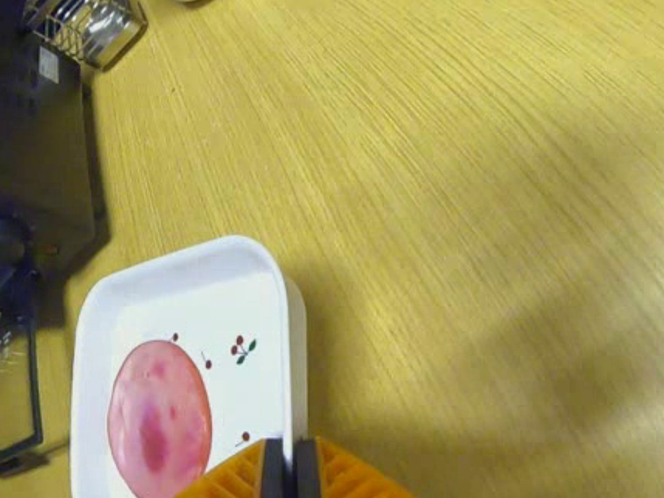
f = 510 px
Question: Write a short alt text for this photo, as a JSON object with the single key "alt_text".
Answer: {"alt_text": "Orange gripper fingers at the edge of a white cherry-patterned tray holding a pink oval item on a wood-grain table"}

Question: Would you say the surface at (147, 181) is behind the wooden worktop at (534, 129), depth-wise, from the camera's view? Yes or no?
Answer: yes

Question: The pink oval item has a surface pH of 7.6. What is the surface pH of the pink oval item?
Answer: pH 7.6

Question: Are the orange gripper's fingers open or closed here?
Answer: The fingers look nearly closed, gripping the rim of the white tray.

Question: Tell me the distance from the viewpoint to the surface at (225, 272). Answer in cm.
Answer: 19.4 cm

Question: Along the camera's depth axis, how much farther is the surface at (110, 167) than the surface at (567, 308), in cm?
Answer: 18.5 cm

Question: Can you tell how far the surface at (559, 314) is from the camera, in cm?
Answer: 18.4 cm

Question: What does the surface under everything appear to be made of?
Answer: Wood, or a wood-grain laminate

